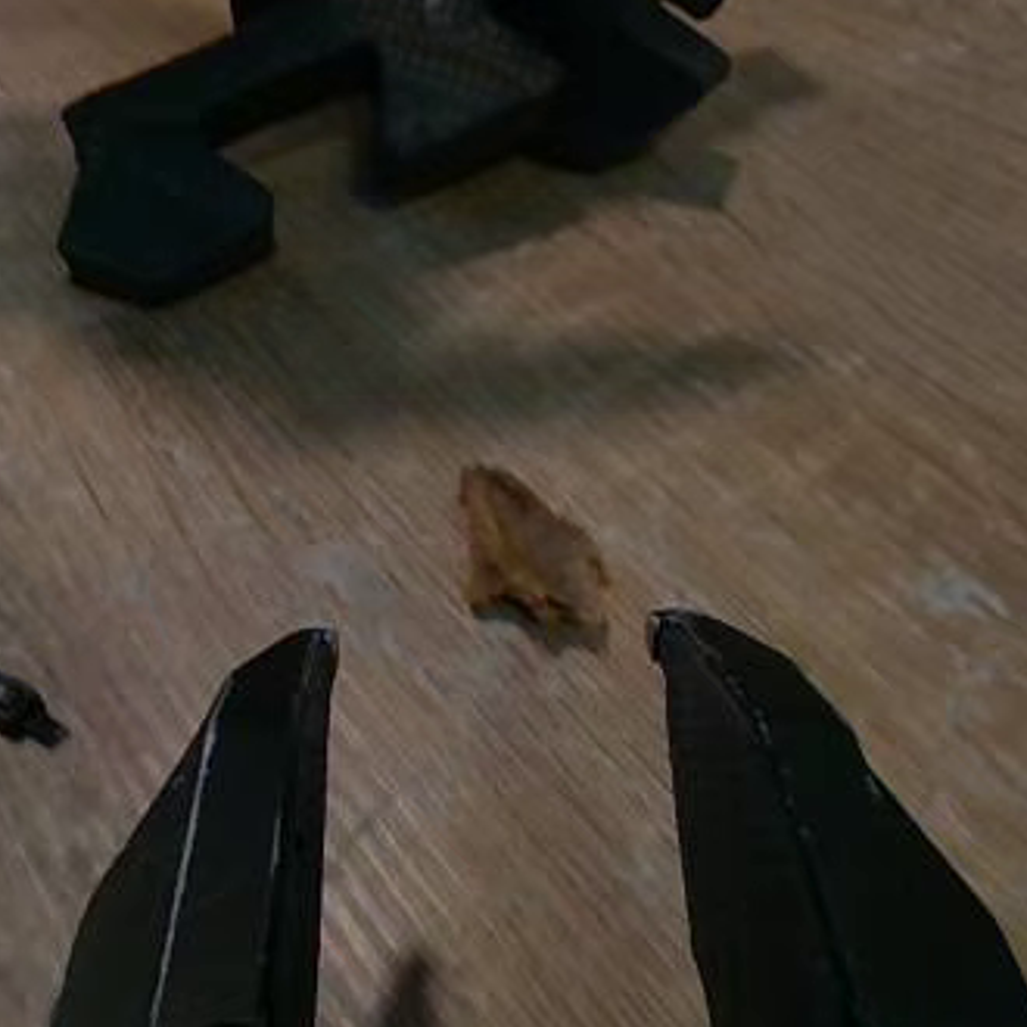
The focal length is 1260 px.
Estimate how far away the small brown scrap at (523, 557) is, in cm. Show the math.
Real span: about 1.9 cm
Opposite edges: (468, 557), (602, 557)
Span in the image = 602 - 468 = 134 px
Distance = focal length * real span / span in the image = 1260 * 1.9 / 134 = 17.9 cm
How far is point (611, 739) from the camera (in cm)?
15.8
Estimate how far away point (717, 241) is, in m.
0.233
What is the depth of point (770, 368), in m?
0.206
